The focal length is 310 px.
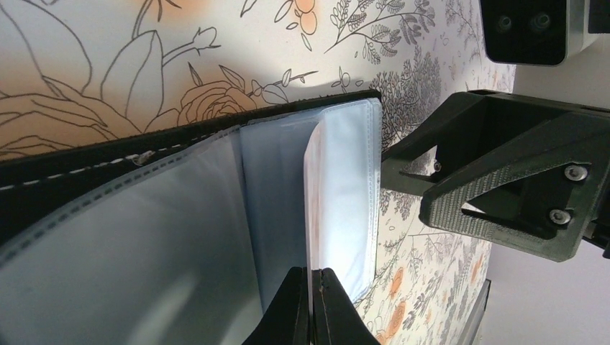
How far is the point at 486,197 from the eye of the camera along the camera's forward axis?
0.178 metres

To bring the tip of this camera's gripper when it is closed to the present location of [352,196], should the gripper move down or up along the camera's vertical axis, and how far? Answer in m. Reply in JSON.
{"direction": "up", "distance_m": 0.024}

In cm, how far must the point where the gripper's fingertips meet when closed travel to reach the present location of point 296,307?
2.8

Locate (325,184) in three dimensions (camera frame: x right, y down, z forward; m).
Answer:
(0.007, 0.005, 0.118)

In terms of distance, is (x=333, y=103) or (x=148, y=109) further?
(x=333, y=103)

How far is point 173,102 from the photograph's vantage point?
2.91 inches

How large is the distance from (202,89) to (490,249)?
703 millimetres

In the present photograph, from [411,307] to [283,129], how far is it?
0.230m

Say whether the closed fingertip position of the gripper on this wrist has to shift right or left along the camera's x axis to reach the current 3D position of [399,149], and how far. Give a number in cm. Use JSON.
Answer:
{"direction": "right", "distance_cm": 4.5}

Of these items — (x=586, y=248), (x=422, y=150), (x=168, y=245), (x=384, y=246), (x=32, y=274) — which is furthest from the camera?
(x=586, y=248)

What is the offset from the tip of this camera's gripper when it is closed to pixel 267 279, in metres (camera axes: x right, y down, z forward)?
(-0.015, 0.004, 0.015)

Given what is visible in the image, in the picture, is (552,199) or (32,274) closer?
(32,274)

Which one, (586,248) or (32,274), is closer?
(32,274)

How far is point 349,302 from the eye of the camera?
69mm

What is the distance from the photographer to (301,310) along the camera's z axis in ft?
0.223

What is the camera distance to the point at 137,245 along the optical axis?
73 mm

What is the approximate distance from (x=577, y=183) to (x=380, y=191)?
3.34 inches

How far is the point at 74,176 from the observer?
6.1 centimetres

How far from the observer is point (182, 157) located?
7.8 centimetres

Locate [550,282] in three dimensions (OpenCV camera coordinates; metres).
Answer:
(0.501, 0.227, 0.632)

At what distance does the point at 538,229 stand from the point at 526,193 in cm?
1.7

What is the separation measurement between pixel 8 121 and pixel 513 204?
199 mm

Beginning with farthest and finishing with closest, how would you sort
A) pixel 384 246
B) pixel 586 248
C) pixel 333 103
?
pixel 586 248, pixel 384 246, pixel 333 103

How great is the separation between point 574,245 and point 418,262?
12.7cm

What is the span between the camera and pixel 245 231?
0.327 feet

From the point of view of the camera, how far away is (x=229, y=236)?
0.310ft

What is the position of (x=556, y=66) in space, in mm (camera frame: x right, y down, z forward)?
(118, -50, 145)
